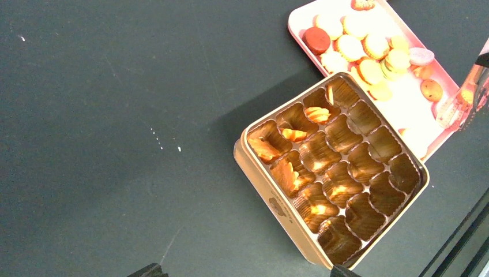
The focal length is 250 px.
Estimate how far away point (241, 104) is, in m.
0.338
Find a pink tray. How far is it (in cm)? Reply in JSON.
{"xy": [408, 111], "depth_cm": 40.5}
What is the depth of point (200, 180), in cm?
29.6
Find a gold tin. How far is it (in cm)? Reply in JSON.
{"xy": [335, 172], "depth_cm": 31.3}
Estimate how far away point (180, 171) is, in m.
0.293
